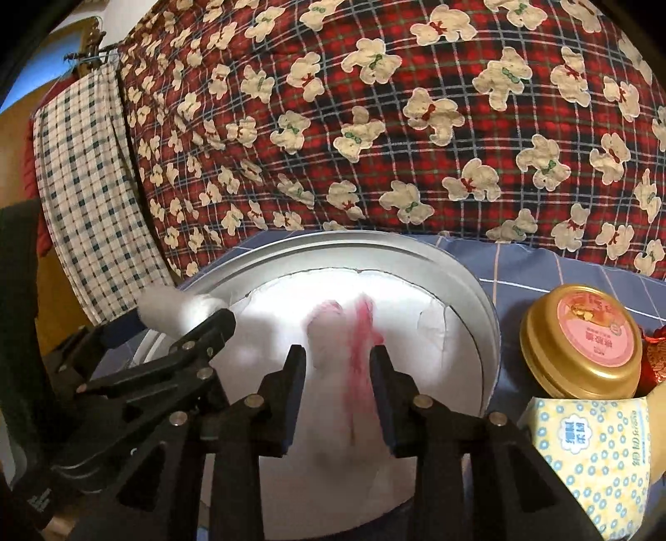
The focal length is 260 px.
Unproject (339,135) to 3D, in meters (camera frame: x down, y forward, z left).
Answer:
(-0.206, 0.306, -0.005)

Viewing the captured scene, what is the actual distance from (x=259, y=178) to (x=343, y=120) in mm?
215

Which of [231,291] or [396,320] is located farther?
[231,291]

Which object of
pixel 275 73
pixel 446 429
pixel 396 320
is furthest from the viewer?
pixel 275 73

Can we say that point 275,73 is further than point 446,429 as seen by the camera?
Yes

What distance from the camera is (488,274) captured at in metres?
0.258

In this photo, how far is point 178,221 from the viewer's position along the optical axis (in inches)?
25.81

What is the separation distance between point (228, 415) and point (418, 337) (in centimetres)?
16.6

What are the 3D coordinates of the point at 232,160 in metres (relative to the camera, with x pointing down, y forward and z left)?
(-0.249, 0.432, 0.203)

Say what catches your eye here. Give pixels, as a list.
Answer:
- pale yellow tissue pack (591,450)
- pink lid (583,337)

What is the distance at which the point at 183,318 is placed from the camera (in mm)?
136

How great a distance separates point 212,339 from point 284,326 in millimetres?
125

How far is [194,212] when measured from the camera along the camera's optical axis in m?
0.611

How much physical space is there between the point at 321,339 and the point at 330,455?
0.347 ft

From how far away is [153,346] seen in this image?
0.555 feet

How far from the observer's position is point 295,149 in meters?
0.346

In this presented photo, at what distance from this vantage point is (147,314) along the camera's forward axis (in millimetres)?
142

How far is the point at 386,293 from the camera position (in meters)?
0.249
